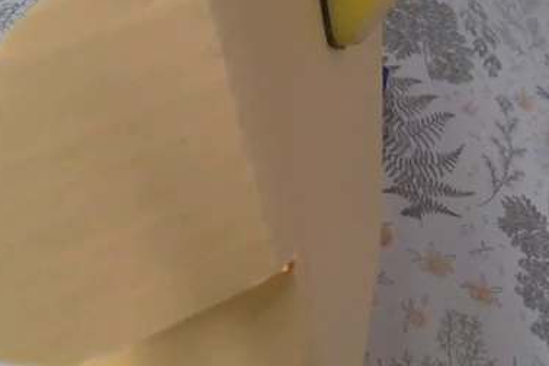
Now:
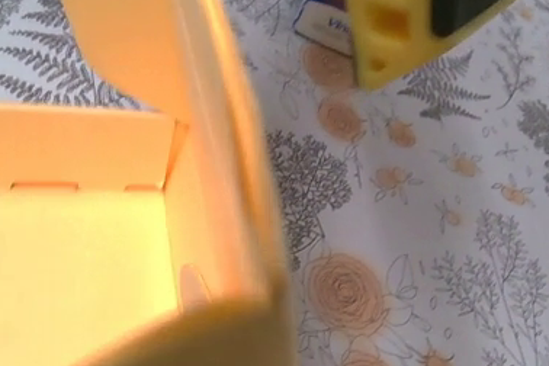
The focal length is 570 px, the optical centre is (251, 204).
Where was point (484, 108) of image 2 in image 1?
[466, 205]
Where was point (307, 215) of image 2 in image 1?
hidden
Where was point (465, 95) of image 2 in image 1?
[449, 192]
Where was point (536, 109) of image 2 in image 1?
[519, 205]
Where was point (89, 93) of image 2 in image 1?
hidden
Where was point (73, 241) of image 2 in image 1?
hidden
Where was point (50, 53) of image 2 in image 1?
hidden
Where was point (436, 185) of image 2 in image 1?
[406, 284]
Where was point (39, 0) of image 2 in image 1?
hidden
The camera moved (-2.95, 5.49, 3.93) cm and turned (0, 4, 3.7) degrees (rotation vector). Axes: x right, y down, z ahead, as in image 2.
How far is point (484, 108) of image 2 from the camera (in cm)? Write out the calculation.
Same point in image 1: (466, 205)
Lens distortion: small
With the camera's turn undone = (466, 205) rotated by (0, -4, -3.7) degrees = (421, 193)
Parallax in y = 193 − 108 = 85 px
Pixels from centre = 193 − 204 = -11 px
Depth = (focal length × move down − pixels from centre × move ahead) / parallax = (570 × 5.49 − (-11) × 3.93) / 85 = (3129.3 − (-43.23)) / 85 = 3172.53 / 85 = 37.3 cm
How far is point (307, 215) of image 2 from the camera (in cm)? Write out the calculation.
Same point in image 1: hidden, so can't triangulate
Estimated depth ≈ 27.6 cm
